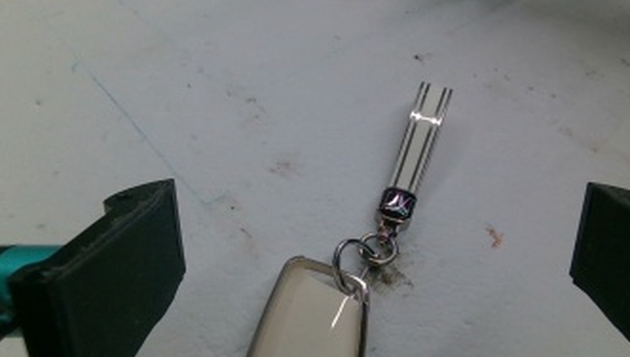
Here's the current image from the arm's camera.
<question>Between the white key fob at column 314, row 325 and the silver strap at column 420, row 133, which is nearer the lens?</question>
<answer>The white key fob</answer>
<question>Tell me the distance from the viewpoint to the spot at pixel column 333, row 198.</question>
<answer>7.9 in</answer>
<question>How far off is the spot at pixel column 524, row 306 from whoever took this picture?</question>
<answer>6.5 in</answer>
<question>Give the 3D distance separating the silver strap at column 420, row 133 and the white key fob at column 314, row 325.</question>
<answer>4.4 in</answer>
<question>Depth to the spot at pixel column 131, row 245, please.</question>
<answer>3.0 in</answer>
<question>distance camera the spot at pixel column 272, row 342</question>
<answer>5.7 in</answer>
